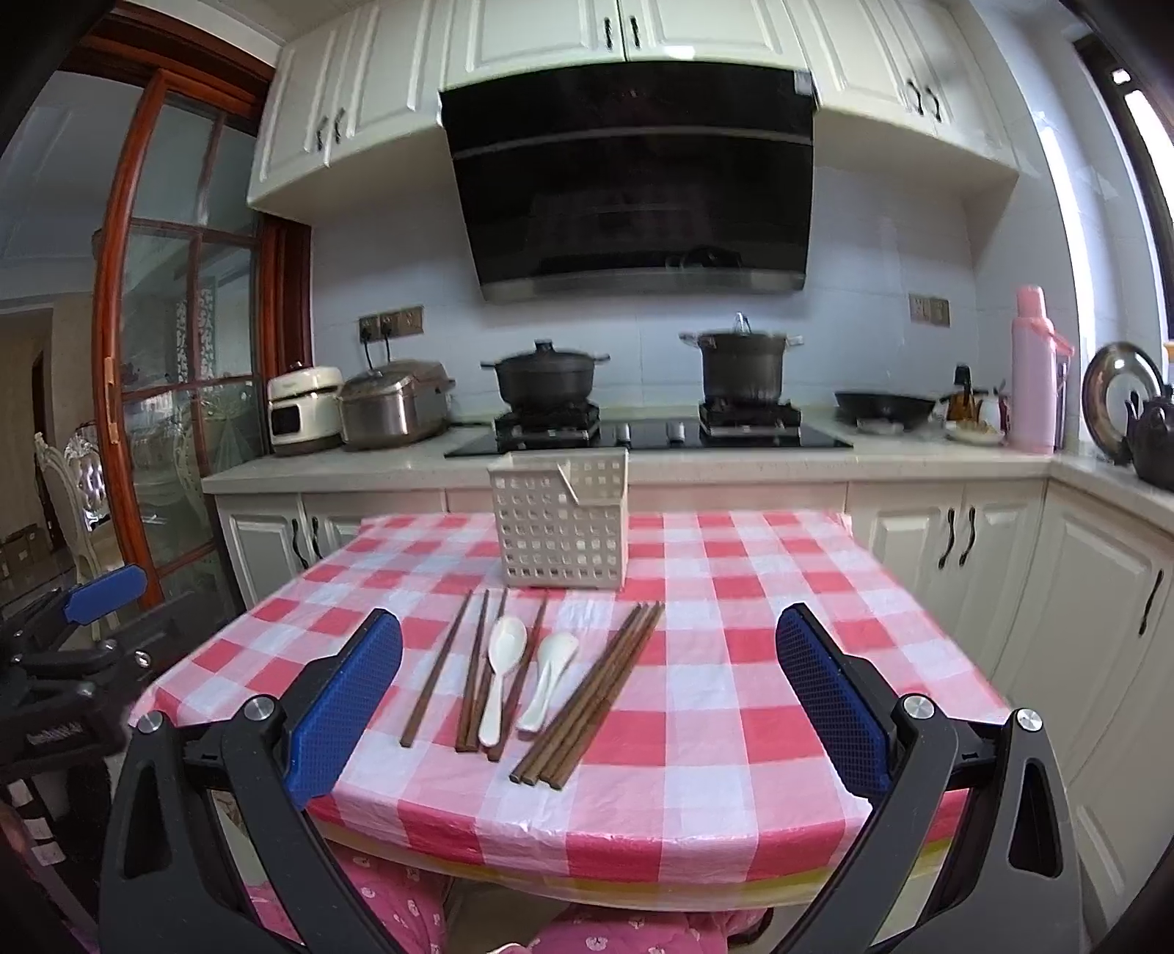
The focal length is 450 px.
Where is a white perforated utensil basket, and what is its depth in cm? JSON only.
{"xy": [560, 508], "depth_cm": 48.7}
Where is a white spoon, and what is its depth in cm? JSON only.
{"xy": [556, 650], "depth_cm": 37.9}
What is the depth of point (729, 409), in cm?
93.0
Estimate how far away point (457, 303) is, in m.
1.29
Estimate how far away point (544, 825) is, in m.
0.21
